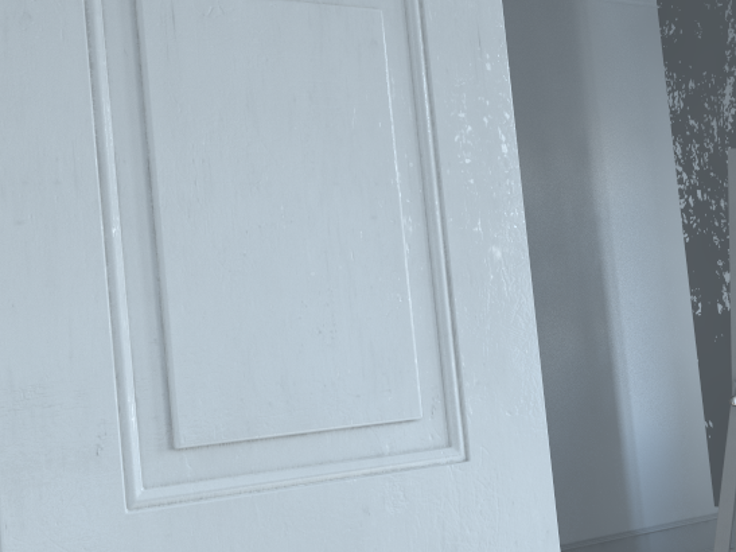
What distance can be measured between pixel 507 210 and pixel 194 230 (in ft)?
1.37

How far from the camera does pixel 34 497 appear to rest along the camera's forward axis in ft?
3.84

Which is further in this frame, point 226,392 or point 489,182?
point 489,182

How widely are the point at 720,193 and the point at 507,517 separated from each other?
4.11 meters

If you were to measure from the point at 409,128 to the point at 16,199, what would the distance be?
0.48 meters

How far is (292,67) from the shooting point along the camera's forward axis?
1370 millimetres

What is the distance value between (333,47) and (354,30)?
0.13ft

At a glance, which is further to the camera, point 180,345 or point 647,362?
point 647,362

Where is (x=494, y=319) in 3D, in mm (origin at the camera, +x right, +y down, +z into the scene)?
(156, 54, 1465)

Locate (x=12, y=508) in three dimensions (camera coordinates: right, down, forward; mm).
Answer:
(-341, 223, 1160)

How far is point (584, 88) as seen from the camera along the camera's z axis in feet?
18.7

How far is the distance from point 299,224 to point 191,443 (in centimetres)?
27

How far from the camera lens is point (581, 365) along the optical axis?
5.47 meters

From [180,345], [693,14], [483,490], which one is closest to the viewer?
[180,345]

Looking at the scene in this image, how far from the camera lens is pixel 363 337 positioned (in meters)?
1.37

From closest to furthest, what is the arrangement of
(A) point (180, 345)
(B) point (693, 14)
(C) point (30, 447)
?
(C) point (30, 447) < (A) point (180, 345) < (B) point (693, 14)

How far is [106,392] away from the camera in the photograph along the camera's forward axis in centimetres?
122

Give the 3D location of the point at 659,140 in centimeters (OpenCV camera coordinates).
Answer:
(145, -67, 589)

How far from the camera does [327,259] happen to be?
1361 mm

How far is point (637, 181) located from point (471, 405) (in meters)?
4.56

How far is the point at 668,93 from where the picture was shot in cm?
596

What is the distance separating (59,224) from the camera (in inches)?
47.9

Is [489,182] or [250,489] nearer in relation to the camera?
[250,489]
